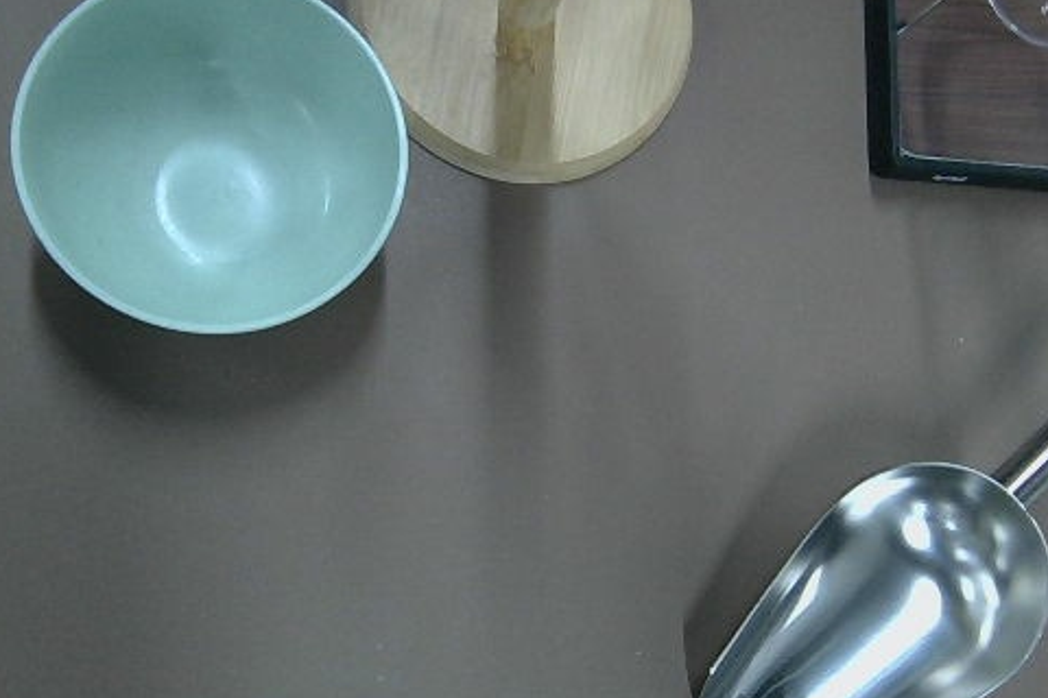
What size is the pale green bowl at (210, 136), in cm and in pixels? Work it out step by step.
True size ≈ 13.4 cm
Edges: (72, 13), (346, 287)
Apparent size = √((346 - 72)² + (287 - 13)²) = 387 px
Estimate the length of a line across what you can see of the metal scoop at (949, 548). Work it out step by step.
True size ≈ 8.6 cm
Edges: (877, 476), (1038, 637)
Apparent size = √((1038 - 877)² + (637 - 476)²) = 228 px
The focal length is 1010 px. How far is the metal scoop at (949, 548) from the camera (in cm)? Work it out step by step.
Depth = focal length × true size / apparent size = 1010 × 8.6 / 228 = 38.1 cm
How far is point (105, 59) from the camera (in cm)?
36.6
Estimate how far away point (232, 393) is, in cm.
39.7
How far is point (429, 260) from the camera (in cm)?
41.7
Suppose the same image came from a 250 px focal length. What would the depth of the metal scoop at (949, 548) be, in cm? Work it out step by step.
Depth = focal length × true size / apparent size = 250 × 8.6 / 228 = 9.4 cm
